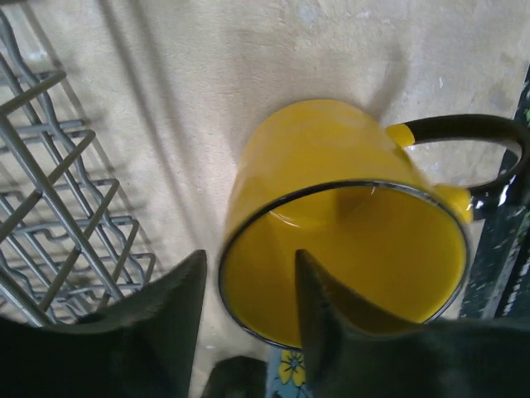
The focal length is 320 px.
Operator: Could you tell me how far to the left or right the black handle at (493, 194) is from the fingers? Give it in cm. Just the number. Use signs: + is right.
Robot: 8.2
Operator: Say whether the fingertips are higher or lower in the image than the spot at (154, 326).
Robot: higher
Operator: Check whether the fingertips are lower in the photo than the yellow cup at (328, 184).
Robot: yes
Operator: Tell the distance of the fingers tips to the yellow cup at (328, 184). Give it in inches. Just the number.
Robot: 2.6
